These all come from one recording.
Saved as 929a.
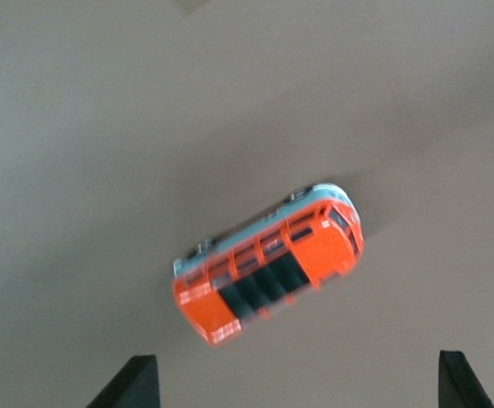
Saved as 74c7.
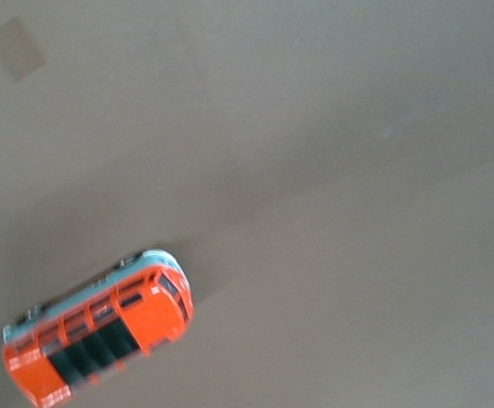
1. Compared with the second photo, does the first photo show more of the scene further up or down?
Down.
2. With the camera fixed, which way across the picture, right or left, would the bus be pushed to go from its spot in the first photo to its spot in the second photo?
Left.
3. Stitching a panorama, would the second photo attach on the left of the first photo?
No.
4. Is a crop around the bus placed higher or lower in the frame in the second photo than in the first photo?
Lower.
